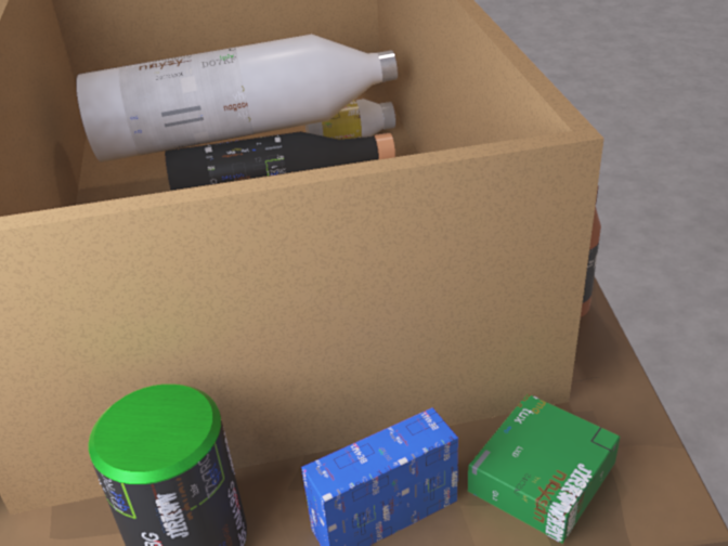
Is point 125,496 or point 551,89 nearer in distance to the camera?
point 125,496

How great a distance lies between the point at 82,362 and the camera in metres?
0.491

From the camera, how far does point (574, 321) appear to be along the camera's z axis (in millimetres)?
555

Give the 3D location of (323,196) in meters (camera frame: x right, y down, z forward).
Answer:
(-0.023, -0.043, 0.456)

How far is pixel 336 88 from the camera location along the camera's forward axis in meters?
0.809

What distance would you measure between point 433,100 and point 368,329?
0.351m

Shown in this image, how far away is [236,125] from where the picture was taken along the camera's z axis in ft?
2.652

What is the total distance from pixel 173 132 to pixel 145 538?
0.444 metres

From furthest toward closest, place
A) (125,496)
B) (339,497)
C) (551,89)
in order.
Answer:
(551,89)
(339,497)
(125,496)

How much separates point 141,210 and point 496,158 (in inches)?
7.85

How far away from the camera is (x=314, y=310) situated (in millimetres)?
503

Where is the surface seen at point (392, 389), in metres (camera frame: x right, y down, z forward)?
(0.020, 0.080, 0.558)

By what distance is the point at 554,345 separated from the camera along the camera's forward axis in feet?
1.853

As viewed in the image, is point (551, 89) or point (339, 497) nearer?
point (339, 497)

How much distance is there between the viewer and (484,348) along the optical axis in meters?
0.553

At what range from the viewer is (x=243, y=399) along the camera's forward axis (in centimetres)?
53.5

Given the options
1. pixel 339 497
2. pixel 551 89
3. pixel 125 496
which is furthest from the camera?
pixel 551 89

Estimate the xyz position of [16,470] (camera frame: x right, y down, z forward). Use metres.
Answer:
(-0.225, 0.128, 0.532)

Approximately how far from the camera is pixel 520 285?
1.724 feet

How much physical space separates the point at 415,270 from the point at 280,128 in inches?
15.01

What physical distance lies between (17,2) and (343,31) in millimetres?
389

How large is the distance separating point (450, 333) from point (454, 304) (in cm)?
2.4
